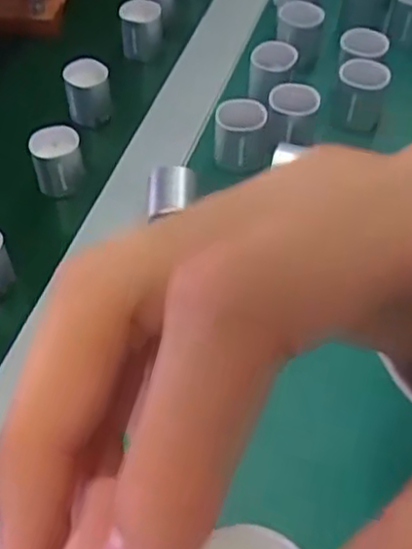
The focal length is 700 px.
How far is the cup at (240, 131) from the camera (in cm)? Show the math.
Edges: (241, 98), (241, 173)
Actual size ≈ 4.6 cm
Apparent size = 173 - 98 = 75 px
Distance = focal length · actual size / apparent size = 700 · 4.6 / 75 = 42.9 cm
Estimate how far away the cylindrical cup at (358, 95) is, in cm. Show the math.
Edges: (369, 59), (351, 131)
Actual size ≈ 4.8 cm
Apparent size = √((369 - 351)² + (131 - 59)²) = 74 px
Distance = focal length · actual size / apparent size = 700 · 4.8 / 74 = 45.4 cm
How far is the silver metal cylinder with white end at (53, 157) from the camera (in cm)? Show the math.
Edges: (57, 125), (57, 198)
Actual size ≈ 4.7 cm
Apparent size = 198 - 125 = 73 px
Distance = focal length · actual size / apparent size = 700 · 4.7 / 73 = 45.1 cm
